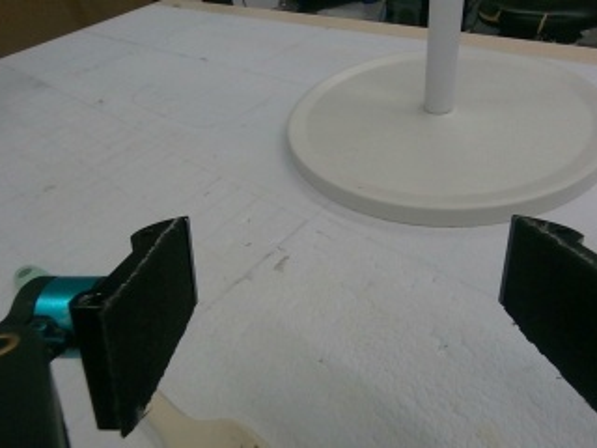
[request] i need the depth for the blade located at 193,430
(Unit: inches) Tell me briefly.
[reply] That's 5.9in.
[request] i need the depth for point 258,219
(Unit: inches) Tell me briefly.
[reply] That's 9.2in.
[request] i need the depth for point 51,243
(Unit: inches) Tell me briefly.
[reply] That's 9.7in.
